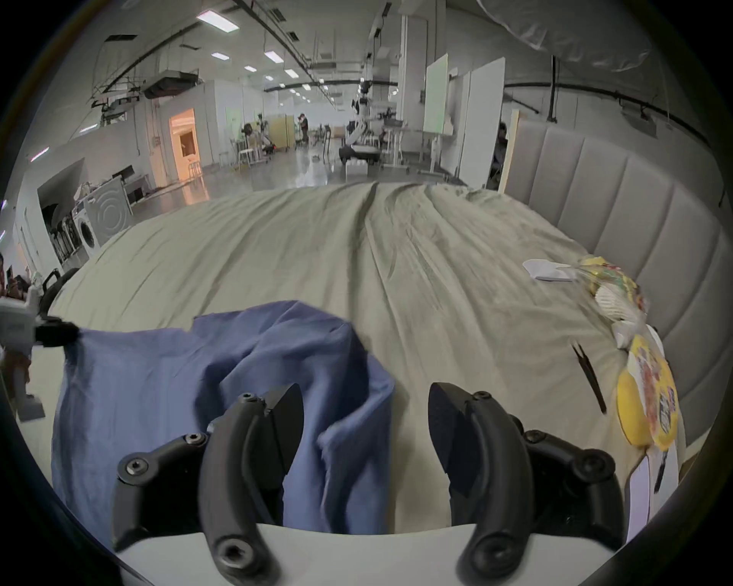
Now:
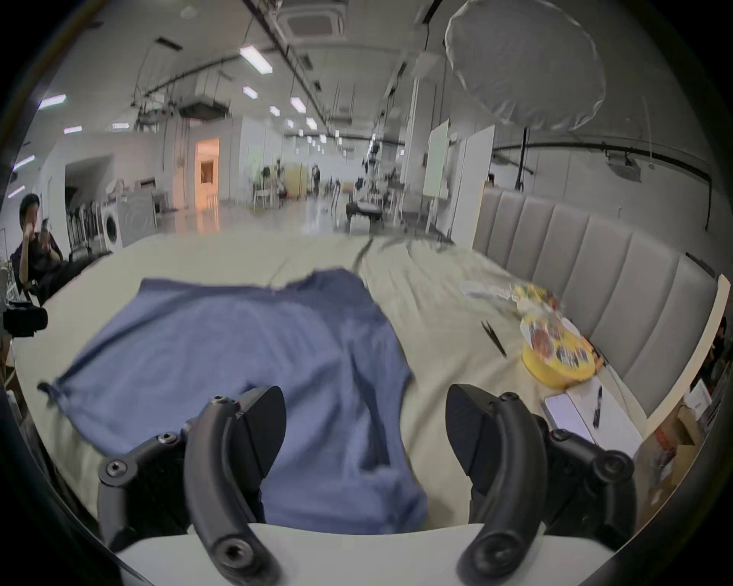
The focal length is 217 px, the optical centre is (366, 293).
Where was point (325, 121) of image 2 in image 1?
[307, 69]
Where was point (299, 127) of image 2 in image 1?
[279, 80]
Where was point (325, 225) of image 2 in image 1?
[319, 174]
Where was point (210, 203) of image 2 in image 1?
[193, 173]
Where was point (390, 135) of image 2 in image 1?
[380, 75]
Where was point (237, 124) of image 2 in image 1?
[209, 89]
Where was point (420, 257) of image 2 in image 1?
[449, 210]
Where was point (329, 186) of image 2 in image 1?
[319, 133]
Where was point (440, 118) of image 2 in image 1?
[435, 54]
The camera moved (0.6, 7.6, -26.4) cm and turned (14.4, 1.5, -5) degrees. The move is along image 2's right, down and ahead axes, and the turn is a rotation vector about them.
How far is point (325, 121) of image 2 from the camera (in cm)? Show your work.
Match in image 1: (307, 69)
Lens distortion: too large to triangulate
Estimated depth ~ 574.1 cm
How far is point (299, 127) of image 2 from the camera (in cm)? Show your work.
Match in image 1: (279, 80)
Lens distortion: too large to triangulate
Estimated depth ~ 570.0 cm
